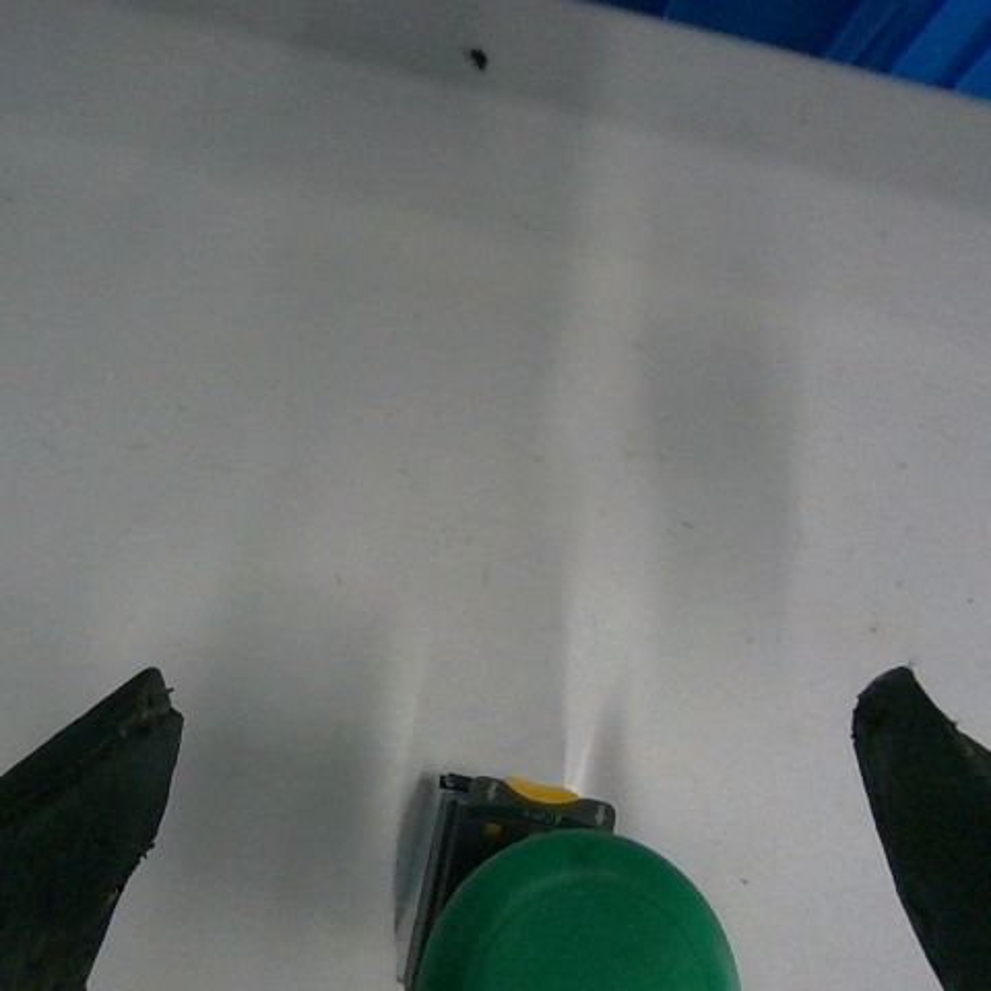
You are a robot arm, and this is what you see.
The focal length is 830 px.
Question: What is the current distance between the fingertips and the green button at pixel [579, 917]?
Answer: It's 25mm.

